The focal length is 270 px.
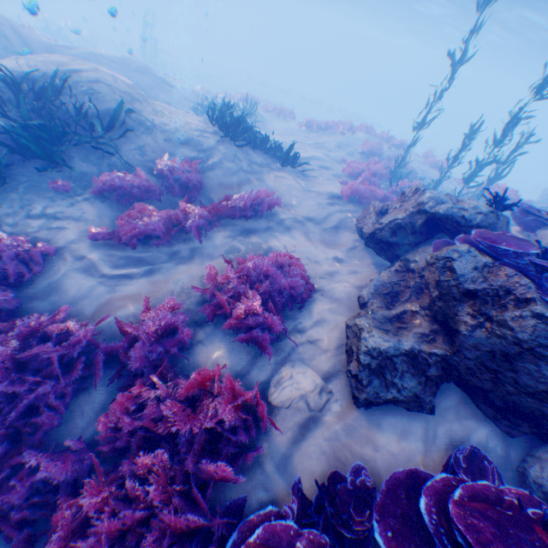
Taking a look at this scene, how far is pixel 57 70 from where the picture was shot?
22.5 ft

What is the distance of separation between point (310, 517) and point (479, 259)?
3703mm

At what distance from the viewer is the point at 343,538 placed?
2.86 meters

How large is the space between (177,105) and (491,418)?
18394mm

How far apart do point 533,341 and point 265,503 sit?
3468mm

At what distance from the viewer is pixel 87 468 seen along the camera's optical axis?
3.54 metres

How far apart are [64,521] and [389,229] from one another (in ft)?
22.0

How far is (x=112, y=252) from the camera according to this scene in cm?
550

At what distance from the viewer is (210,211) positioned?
692 cm

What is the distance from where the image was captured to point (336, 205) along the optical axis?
895 centimetres

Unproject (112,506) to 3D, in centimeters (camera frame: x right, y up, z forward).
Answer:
(-179, -257, 303)

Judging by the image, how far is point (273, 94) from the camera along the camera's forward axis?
3881cm

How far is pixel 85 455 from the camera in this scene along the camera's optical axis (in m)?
3.59

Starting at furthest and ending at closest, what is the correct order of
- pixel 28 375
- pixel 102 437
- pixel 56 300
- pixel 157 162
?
pixel 157 162, pixel 56 300, pixel 28 375, pixel 102 437

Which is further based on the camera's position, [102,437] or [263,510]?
[102,437]

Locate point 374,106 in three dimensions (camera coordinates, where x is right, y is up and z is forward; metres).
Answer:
(28.73, 47.81, 78.25)

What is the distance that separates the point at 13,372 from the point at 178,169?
5508 mm

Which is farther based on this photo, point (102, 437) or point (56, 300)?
point (56, 300)

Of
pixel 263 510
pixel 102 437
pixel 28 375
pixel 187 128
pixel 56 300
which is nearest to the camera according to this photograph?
pixel 263 510

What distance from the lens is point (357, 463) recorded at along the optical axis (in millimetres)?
3328

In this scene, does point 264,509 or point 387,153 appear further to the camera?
point 387,153

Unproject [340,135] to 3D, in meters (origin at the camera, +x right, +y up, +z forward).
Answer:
(4.30, 8.95, 17.73)

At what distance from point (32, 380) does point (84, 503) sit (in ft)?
5.67
